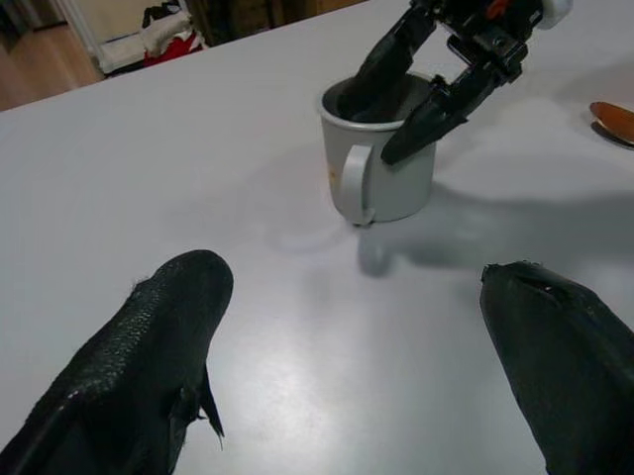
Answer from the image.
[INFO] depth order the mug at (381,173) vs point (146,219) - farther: point (146,219)
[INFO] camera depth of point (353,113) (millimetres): 283
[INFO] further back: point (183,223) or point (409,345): point (183,223)
